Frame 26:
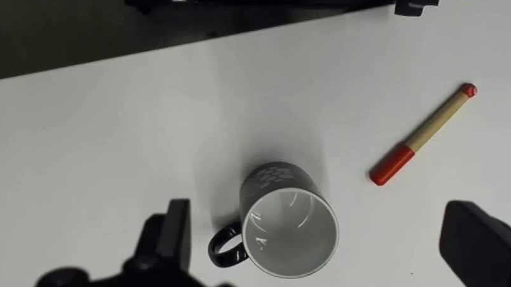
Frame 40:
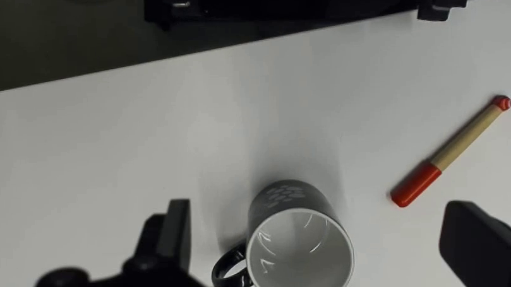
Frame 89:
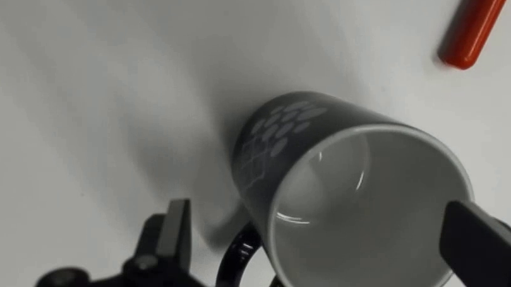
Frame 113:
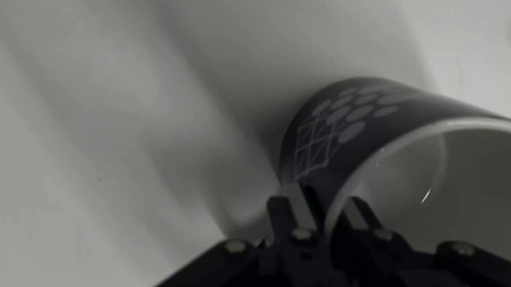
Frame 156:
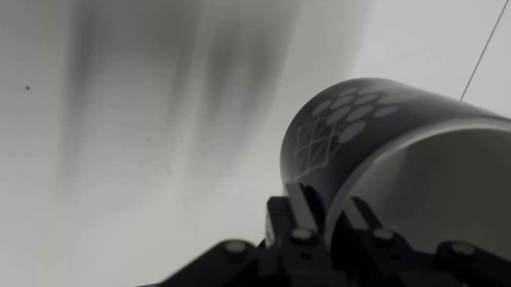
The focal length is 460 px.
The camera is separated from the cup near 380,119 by 16.1 cm.
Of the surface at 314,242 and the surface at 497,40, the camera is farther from the surface at 497,40.
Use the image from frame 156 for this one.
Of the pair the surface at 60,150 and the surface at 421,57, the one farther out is the surface at 421,57.
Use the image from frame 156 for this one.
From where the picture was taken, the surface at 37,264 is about 26.9 cm away.
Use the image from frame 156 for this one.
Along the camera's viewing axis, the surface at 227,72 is 28.1 cm out.
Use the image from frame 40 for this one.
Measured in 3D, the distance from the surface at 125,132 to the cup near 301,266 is 21.9 cm.
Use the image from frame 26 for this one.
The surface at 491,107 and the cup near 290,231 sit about 24.2 cm from each other.
